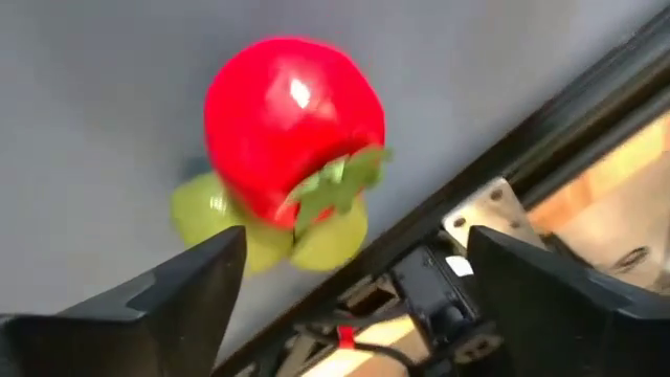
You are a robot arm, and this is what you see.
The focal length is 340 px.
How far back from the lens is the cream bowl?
This photo doesn't show any cream bowl.
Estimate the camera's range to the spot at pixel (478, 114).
The spot at pixel (478, 114) is at a depth of 8.5 in.
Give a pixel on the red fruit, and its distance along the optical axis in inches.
(294, 130), 4.4 in
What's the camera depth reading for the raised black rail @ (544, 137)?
The distance from the camera to the raised black rail @ (544, 137) is 9.3 in.
